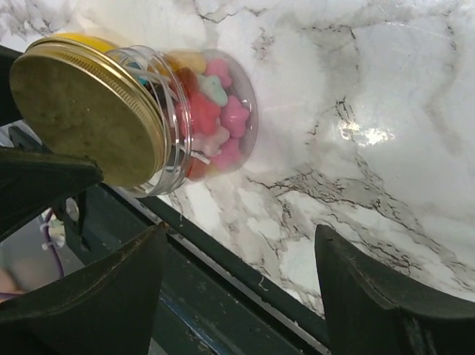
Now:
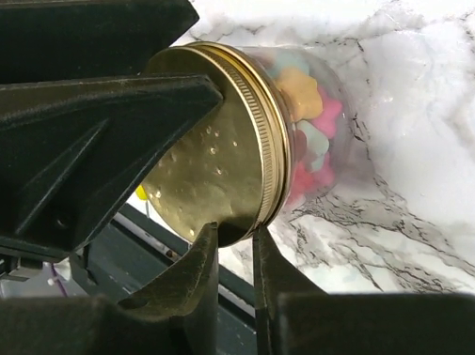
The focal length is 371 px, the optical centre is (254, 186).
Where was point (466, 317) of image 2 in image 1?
on the gripper
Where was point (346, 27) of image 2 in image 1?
[341, 15]
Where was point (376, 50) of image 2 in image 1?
[367, 38]
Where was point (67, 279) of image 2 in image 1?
[60, 245]
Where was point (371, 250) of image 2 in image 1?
[348, 226]
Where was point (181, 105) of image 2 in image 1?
moved
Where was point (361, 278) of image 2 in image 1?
hidden
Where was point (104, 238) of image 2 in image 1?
[101, 206]
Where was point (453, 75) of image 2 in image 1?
[433, 66]
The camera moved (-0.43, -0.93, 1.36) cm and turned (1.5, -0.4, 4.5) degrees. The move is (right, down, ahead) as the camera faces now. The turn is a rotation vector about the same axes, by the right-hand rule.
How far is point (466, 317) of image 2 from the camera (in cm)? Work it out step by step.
In image 1: it moves with the camera, so can't triangulate
Depth ~ 3.3 cm
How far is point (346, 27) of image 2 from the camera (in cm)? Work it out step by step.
In image 1: (341, 15)
Lens distortion: small
Without the rotation = (341, 15) rotated by (-1.5, 0.4, -4.5) degrees = (330, 20)
Disparity in x = 330 - 346 = -16 px
Pixels from centre = 330 - 254 = 76 px
Depth = (focal length * move right - pixels from centre * move ahead) / disparity = (371 * (-0.43) - 76 * 1.36) / (-16) = (-159.53 - 103.36) / (-16) = -262.89 / (-16) = 16.4 cm
